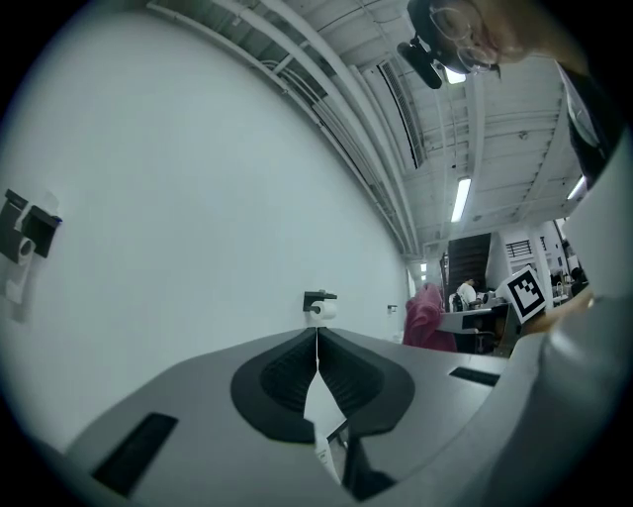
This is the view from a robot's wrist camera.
point (284, 167) vs point (427, 234) farther = Point (427, 234)
nearer of point (325, 295) and point (223, 201) = Point (223, 201)
point (406, 188) depth estimate = 213 cm
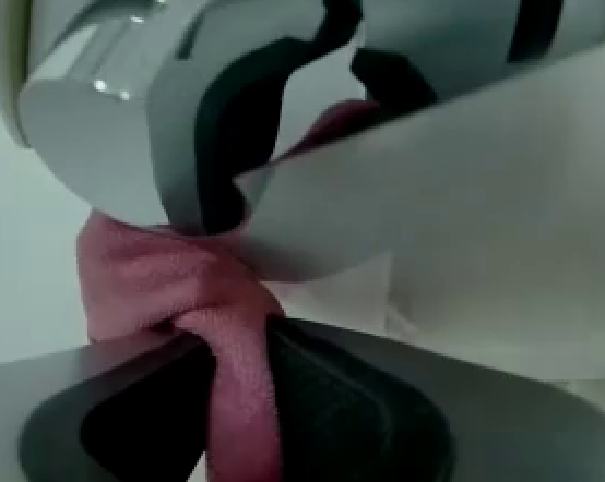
point (407, 376) vs point (243, 424) farther = Point (243, 424)
nearer of point (42, 219) and point (261, 376) = Point (261, 376)
point (14, 251) depth estimate = 20 cm
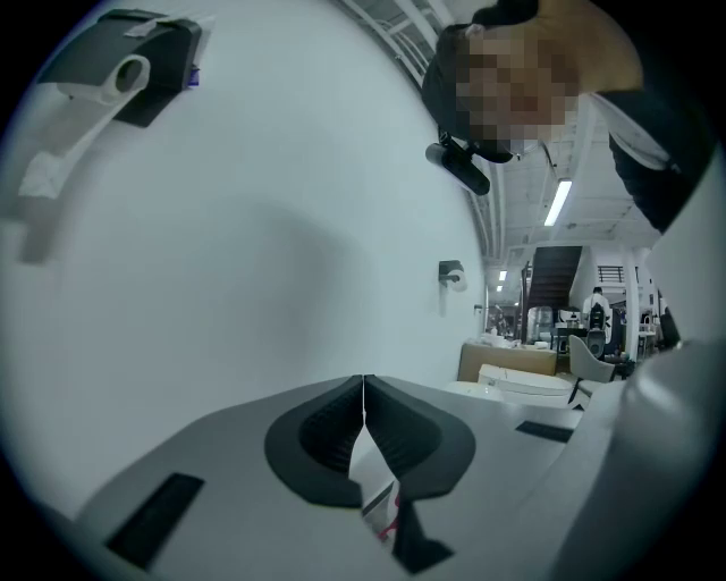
point (271, 329) vs point (330, 240) farther = Point (330, 240)
nearer of point (491, 284) and point (238, 252) = Point (238, 252)
point (433, 194) depth estimate = 78 cm
